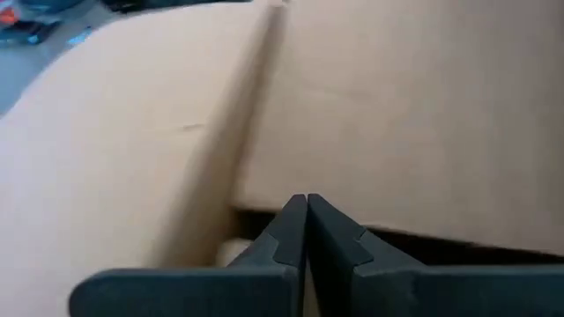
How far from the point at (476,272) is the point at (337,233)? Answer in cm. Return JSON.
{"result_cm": 3.9}

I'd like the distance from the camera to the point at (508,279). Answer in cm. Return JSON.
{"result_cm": 3.4}

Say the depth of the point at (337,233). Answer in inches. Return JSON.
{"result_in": 2.8}

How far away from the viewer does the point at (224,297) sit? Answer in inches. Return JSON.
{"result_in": 1.4}

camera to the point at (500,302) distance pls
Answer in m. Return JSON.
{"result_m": 0.035}

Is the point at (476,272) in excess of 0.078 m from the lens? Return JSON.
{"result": false}

